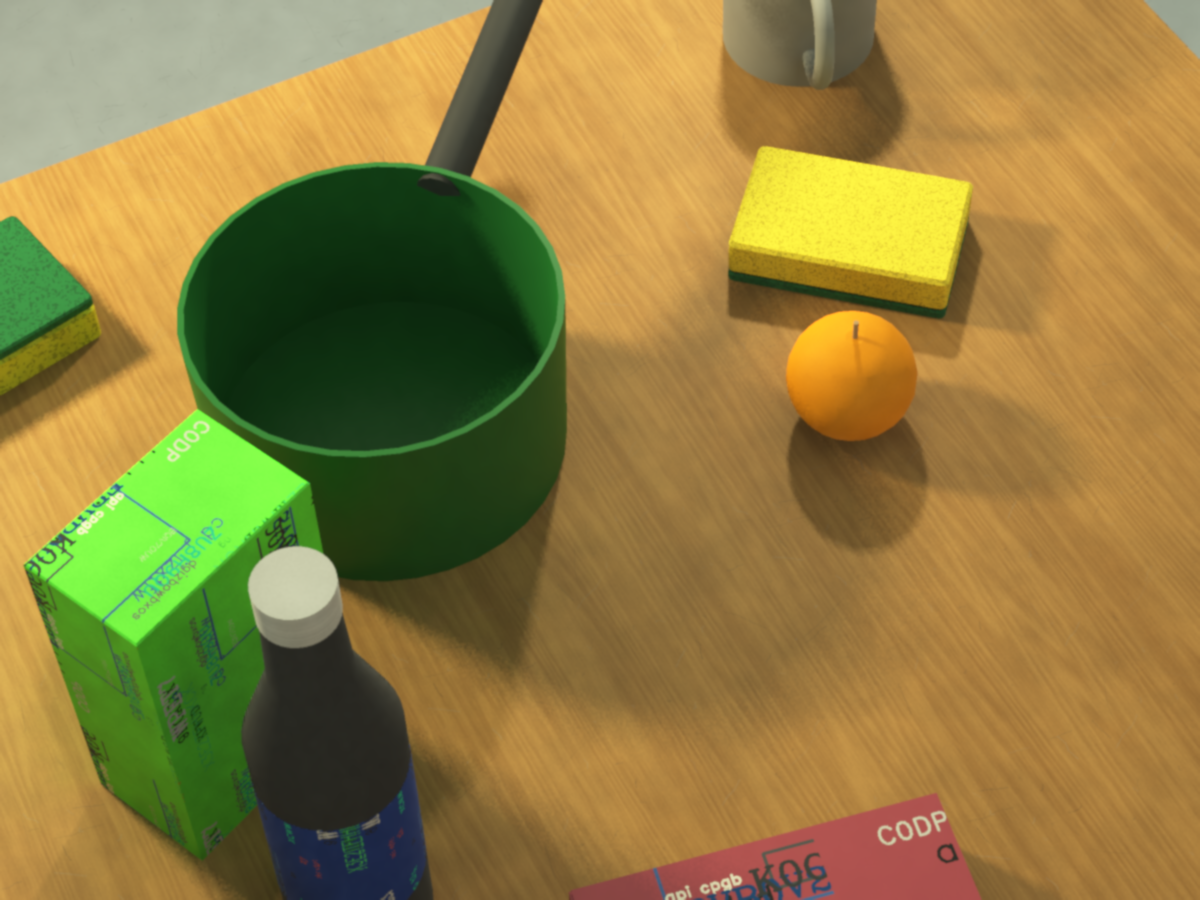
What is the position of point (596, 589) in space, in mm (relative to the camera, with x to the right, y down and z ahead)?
(-2, 62, 1128)

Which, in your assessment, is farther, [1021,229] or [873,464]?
[1021,229]

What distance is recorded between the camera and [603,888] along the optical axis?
100.5cm

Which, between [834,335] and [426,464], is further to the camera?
[834,335]

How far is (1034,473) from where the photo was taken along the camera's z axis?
116.1 centimetres

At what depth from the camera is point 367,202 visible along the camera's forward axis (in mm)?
1175

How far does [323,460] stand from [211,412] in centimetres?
6.0

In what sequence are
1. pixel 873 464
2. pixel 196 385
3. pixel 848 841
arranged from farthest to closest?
pixel 873 464 > pixel 196 385 > pixel 848 841

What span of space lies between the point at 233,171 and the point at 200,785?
1.283 ft

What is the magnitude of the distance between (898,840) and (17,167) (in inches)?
64.26

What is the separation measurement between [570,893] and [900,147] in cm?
46.5

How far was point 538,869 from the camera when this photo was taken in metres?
1.043

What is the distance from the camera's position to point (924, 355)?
1.205 m

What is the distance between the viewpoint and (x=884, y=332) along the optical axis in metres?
1.146

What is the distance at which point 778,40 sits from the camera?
1.295 meters

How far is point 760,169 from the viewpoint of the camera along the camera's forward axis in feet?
4.086

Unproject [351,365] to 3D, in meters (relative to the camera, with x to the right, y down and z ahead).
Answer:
(-0.118, -0.040, 1.205)
